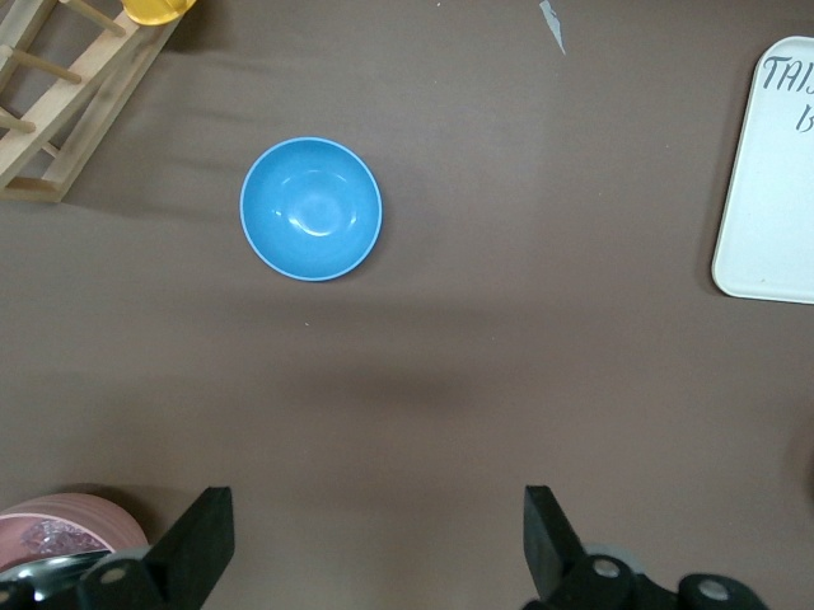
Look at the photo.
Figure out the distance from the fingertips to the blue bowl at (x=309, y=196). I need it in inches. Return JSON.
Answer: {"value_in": 15.5}
